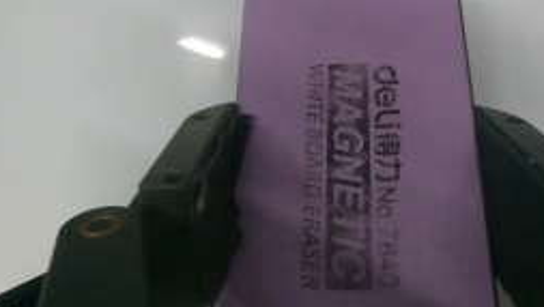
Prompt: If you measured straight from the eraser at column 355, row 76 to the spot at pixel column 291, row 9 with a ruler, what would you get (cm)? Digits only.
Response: 2

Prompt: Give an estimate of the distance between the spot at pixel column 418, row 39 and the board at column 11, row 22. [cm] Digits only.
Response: 14

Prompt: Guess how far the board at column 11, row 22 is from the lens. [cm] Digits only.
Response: 16

